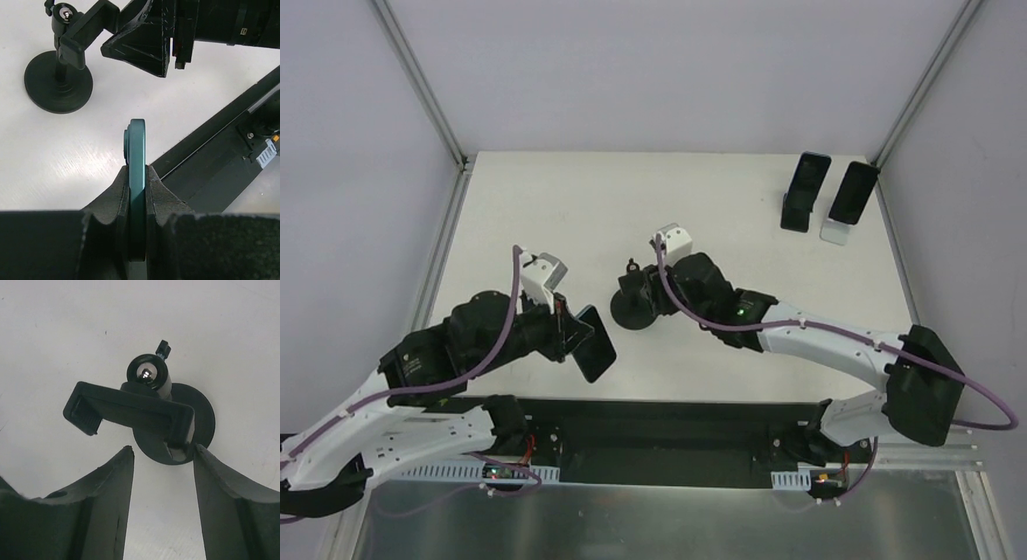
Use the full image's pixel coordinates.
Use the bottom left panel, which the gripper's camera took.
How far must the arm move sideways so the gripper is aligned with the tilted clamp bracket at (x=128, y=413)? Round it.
left 2 cm
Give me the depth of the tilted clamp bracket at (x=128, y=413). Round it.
about 13 cm
